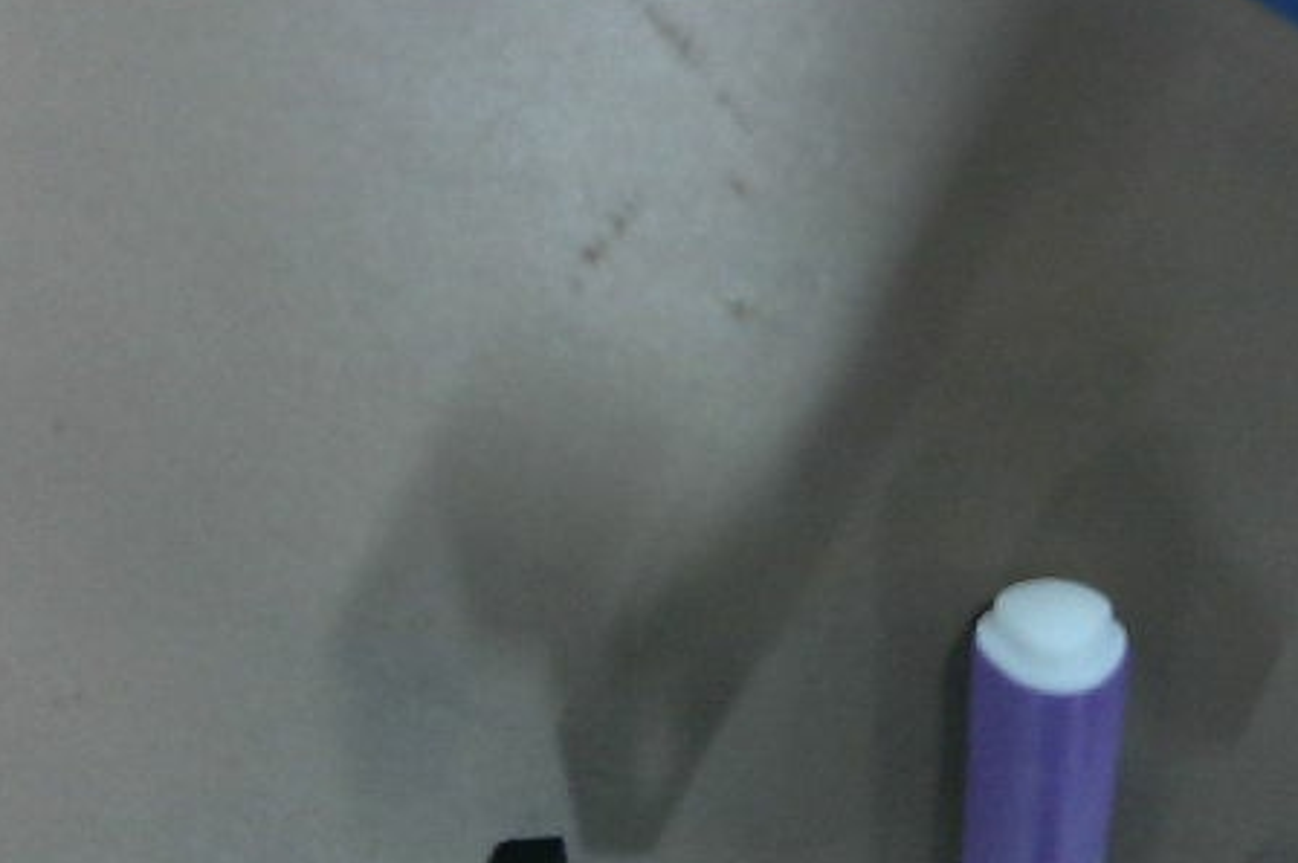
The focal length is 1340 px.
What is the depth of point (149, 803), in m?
0.151
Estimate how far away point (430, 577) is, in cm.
14.1
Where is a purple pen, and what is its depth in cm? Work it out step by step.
Location: (1050, 684)
Opposite edges: (966, 824), (1108, 832)
Size in pixels = √((1108 − 966)² + (832 − 824)²) = 142 px
Physical size ≈ 1.5 cm
Depth = focal length × physical size ÷ size in pixels = 1340 × 1.5 ÷ 142 = 14.2 cm
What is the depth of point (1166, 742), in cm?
15.1
